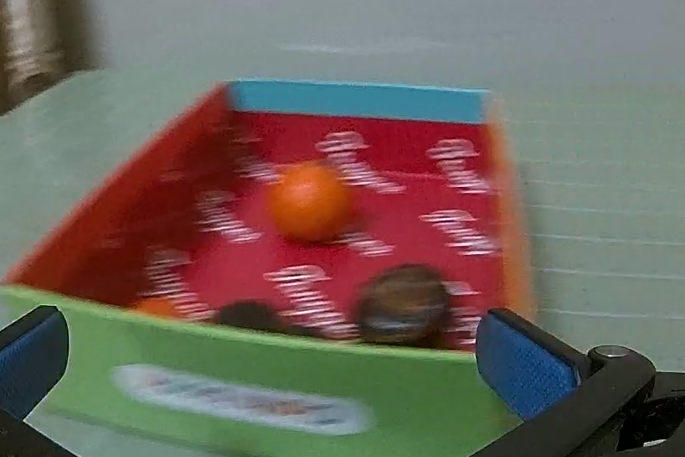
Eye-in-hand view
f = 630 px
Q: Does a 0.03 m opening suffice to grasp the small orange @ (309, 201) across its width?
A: No
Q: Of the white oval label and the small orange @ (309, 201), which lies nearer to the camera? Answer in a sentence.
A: The white oval label is closest.
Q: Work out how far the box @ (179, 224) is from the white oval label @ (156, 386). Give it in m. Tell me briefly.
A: Somewhere around 0.150 m.
